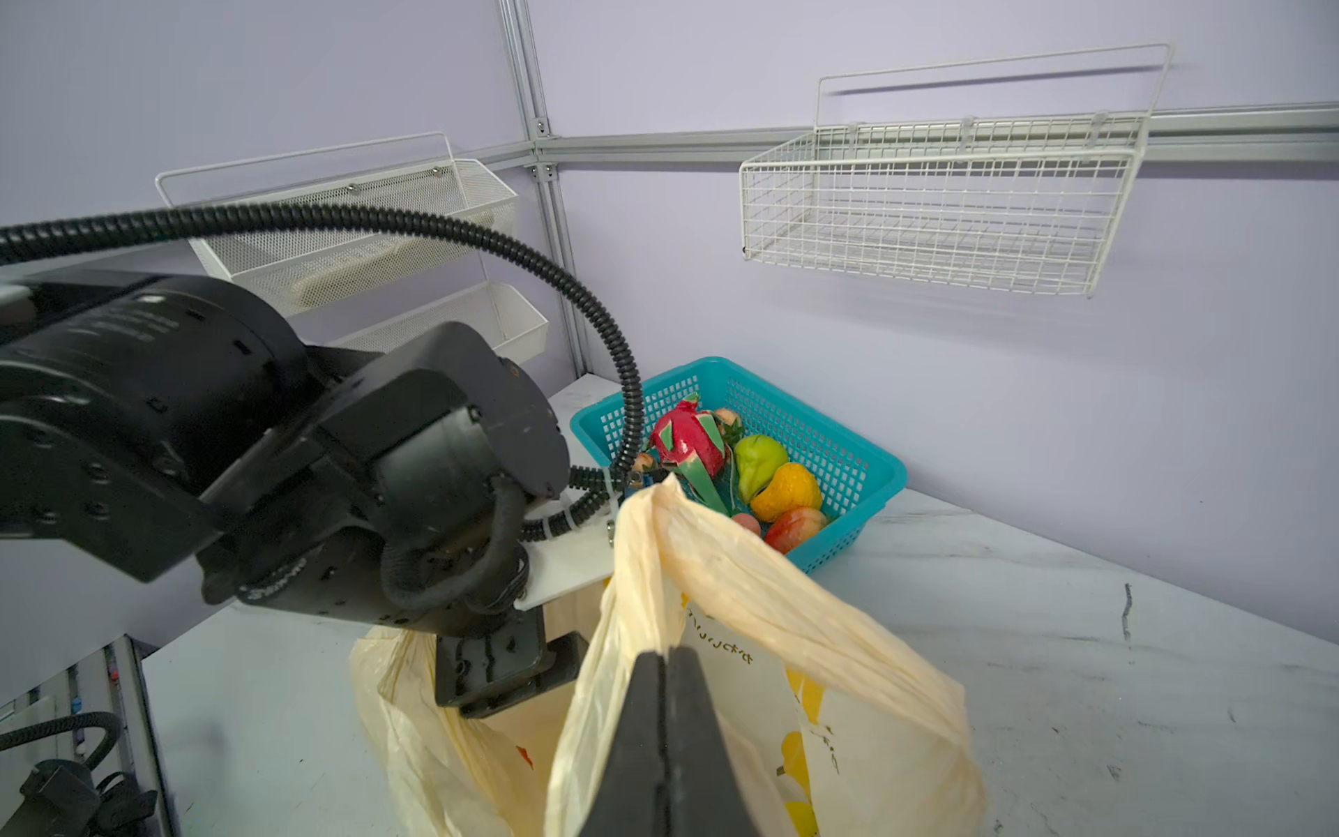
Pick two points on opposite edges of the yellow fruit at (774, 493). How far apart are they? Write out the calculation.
True size ≈ 8.0 cm
Edges: (752, 500), (817, 482)
Size in pixels = √((817 − 752)² + (500 − 482)²) = 67 px
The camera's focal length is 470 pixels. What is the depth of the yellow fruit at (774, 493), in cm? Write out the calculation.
Depth = focal length × true size / size in pixels = 470 × 8.0 / 67 = 56.1 cm
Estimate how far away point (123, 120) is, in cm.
45.4
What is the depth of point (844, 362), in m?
0.618
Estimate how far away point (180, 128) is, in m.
0.483
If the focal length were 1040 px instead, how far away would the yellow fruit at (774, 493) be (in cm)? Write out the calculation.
Depth = focal length × true size / size in pixels = 1040 × 8.0 / 67 = 124.2 cm
